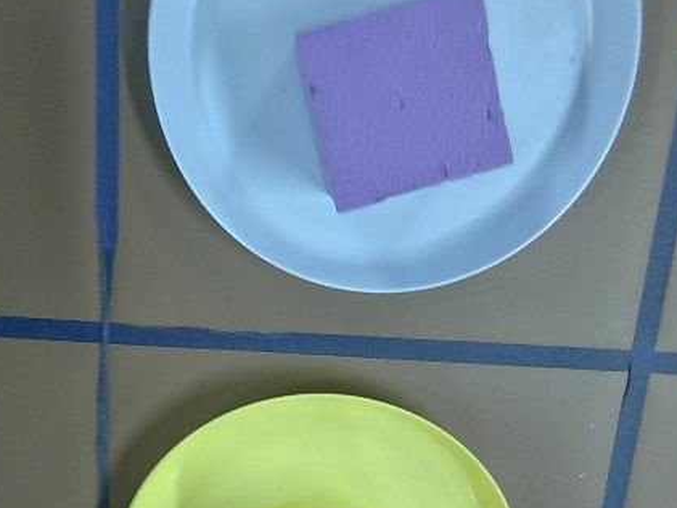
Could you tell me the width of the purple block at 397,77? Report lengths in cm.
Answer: Around 6.5 cm
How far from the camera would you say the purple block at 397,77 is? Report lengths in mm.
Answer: Around 265 mm
